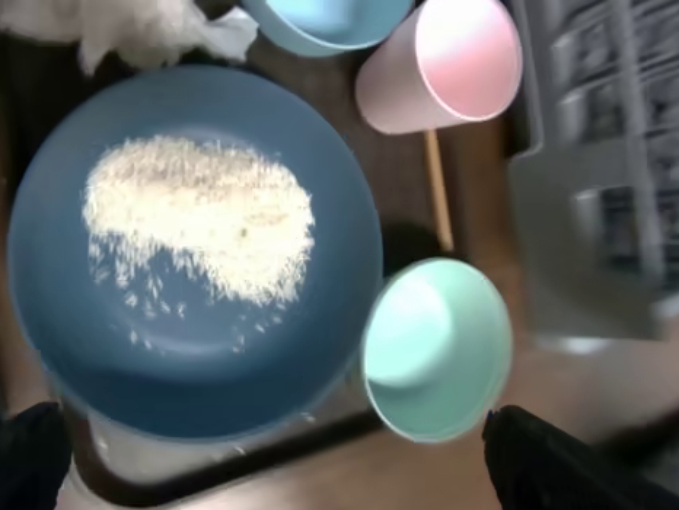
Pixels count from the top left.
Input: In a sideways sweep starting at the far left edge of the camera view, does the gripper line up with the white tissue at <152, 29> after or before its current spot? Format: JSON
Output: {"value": "before"}
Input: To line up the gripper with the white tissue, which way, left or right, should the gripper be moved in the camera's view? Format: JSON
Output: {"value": "left"}
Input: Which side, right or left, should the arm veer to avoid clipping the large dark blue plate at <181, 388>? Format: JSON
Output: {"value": "right"}
